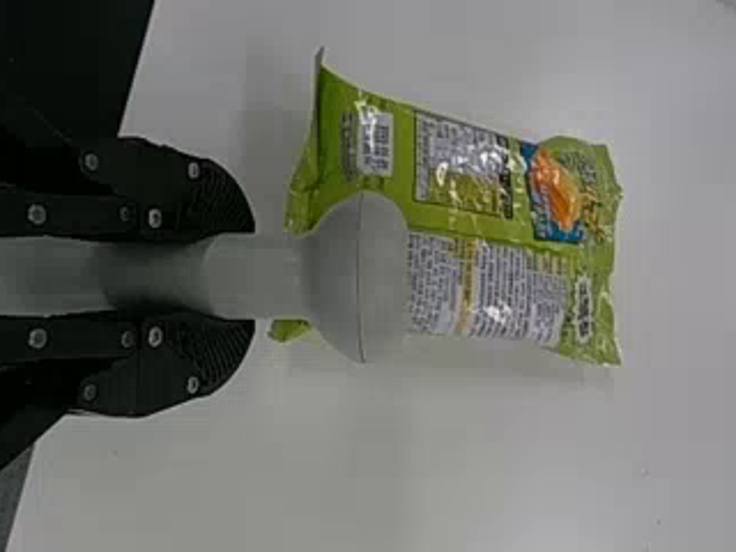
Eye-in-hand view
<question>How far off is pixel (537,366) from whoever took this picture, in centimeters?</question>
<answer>33.8 centimeters</answer>
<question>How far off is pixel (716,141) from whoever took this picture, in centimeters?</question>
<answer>44.6 centimeters</answer>
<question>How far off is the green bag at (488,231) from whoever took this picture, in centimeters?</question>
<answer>28.6 centimeters</answer>
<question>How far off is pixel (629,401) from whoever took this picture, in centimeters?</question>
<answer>35.5 centimeters</answer>
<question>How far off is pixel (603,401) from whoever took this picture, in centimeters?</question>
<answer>34.9 centimeters</answer>
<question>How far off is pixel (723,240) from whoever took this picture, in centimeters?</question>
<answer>42.1 centimeters</answer>
